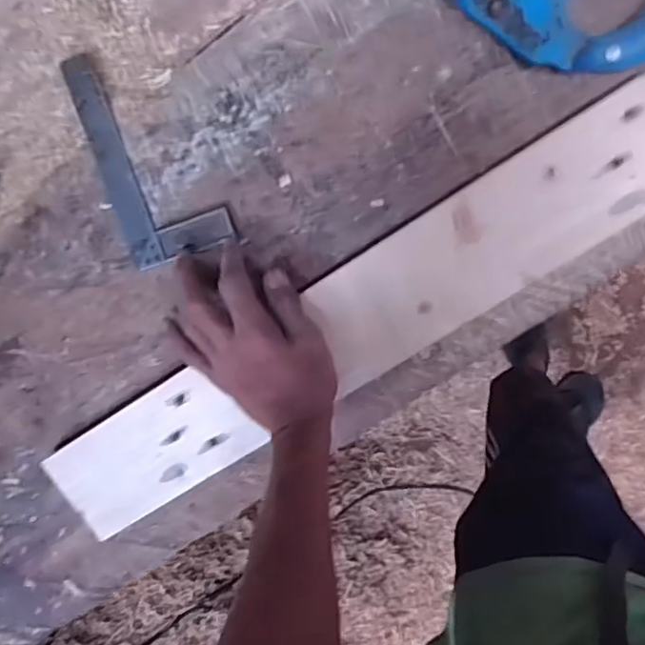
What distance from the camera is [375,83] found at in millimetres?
484

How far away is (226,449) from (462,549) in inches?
10.55

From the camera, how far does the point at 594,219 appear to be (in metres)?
0.464

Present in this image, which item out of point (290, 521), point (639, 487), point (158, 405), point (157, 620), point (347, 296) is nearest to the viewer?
point (290, 521)

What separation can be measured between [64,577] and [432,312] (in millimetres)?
470

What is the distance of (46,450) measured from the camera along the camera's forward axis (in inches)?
24.12

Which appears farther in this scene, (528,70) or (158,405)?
(158,405)

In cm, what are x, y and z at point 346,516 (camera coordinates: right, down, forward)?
(5.0, 39.2, 120.2)

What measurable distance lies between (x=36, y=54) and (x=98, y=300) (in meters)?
0.221

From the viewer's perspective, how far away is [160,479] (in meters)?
0.569

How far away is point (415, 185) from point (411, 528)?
0.947m

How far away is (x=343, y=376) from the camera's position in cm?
50.4

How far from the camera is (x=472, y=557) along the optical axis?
60.3 centimetres

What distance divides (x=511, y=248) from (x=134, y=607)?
0.790 m

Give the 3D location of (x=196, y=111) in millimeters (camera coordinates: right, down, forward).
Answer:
(-106, -180, 516)

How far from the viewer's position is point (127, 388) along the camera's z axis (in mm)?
582

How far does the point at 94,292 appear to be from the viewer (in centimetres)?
56.8

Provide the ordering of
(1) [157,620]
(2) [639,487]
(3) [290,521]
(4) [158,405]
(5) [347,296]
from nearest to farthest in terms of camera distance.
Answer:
(3) [290,521] < (5) [347,296] < (4) [158,405] < (1) [157,620] < (2) [639,487]

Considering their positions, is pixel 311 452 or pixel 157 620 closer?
pixel 311 452

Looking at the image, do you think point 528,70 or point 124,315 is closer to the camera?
point 528,70

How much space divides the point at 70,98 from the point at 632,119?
0.472m

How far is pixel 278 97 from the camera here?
50.1 cm

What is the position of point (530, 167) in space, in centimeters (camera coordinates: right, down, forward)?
(16.5, -12.3, 45.9)
